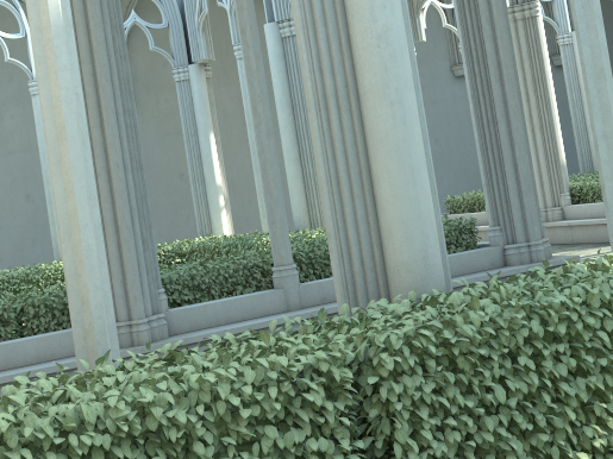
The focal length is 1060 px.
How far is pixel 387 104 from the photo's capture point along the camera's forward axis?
5.36 meters

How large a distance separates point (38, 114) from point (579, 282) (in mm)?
14231

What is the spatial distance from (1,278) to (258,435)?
43.2 feet

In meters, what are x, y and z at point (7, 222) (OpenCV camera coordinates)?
(-6.20, -0.13, 21.71)

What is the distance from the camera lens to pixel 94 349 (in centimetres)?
486

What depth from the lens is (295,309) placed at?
413 inches

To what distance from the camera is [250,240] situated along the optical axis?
15.4 meters

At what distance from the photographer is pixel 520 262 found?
11.7 meters

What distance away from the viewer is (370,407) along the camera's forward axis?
444cm

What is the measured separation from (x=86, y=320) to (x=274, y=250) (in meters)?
5.69

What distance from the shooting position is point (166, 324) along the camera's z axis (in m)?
9.78

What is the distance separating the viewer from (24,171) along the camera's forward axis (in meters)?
21.9

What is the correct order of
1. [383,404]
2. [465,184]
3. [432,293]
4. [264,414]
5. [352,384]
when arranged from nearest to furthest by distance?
[264,414] < [383,404] < [352,384] < [432,293] < [465,184]

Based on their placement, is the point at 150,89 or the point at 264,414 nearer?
the point at 264,414

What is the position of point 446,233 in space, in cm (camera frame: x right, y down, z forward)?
(157, 4, 1196)

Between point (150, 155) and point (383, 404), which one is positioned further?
point (150, 155)

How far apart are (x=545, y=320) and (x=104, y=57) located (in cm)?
574

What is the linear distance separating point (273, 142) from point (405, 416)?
6.40 m

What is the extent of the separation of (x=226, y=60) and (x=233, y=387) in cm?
2069

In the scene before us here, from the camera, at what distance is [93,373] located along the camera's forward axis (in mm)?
4483

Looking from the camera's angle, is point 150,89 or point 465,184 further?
point 465,184

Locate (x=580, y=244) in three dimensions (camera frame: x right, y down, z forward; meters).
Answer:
(4.33, 0.22, 17.04)

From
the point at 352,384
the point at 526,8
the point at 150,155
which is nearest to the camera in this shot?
the point at 352,384
